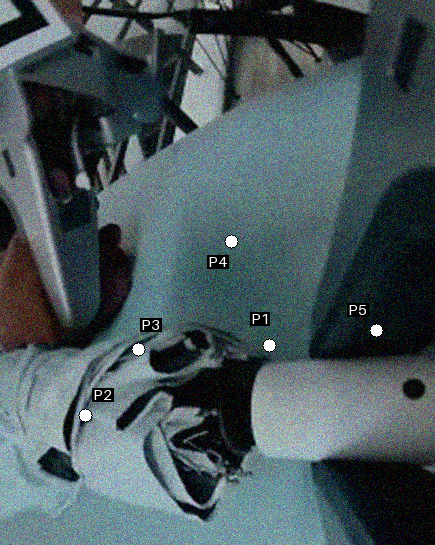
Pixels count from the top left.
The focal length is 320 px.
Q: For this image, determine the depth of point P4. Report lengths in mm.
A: 171
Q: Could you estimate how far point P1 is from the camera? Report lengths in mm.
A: 132
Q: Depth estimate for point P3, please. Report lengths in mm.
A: 89
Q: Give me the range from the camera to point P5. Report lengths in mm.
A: 71
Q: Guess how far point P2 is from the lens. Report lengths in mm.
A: 84
